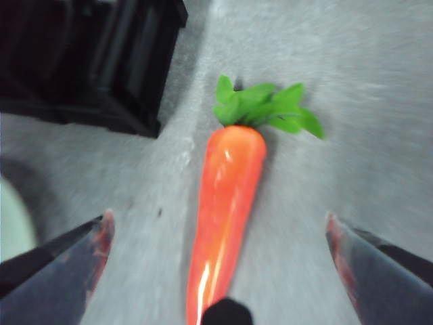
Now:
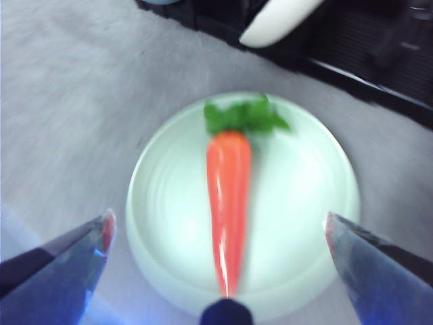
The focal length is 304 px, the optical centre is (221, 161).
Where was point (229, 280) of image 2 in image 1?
out of view
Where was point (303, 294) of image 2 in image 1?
out of view
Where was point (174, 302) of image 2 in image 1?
out of view
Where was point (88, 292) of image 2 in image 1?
on the gripper
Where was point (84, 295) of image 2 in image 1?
on the gripper
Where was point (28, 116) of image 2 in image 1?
out of view
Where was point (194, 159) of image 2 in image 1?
out of view
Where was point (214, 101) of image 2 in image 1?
out of view
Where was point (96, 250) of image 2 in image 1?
on the gripper
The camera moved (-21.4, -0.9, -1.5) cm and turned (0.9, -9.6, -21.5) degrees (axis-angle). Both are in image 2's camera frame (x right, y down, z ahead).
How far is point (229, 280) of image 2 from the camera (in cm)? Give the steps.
Match in image 1: out of view, so can't triangulate
Depth by eye ≈ 24.6 cm
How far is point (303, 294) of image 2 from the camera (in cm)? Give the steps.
Match in image 1: out of view, so can't triangulate
Depth by eye ≈ 25.4 cm
